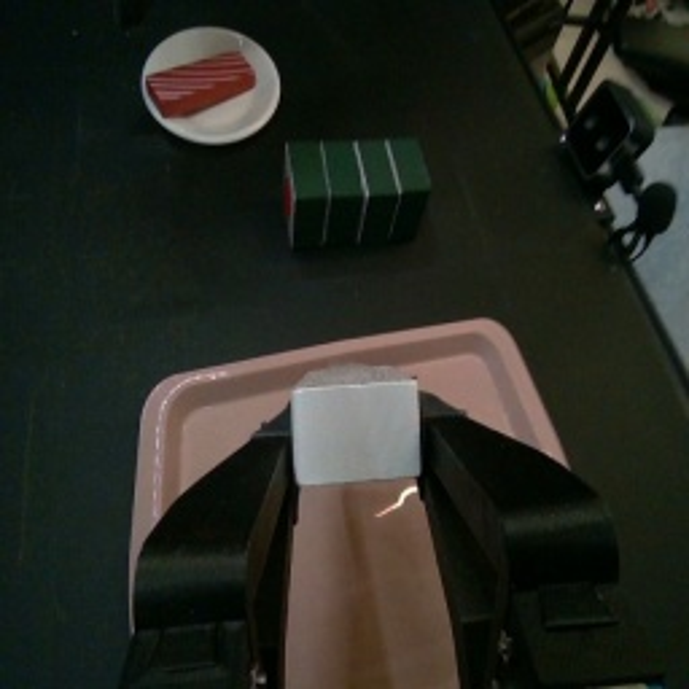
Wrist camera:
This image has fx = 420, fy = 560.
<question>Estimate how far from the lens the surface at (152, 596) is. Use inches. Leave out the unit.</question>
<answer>3</answer>
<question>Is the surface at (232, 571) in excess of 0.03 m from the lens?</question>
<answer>Yes.</answer>
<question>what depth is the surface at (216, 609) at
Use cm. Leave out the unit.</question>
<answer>7</answer>
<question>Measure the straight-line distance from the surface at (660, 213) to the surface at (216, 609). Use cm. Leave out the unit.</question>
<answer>40</answer>
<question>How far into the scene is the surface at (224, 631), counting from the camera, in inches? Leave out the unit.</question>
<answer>3</answer>
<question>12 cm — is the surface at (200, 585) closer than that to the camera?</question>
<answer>Yes.</answer>
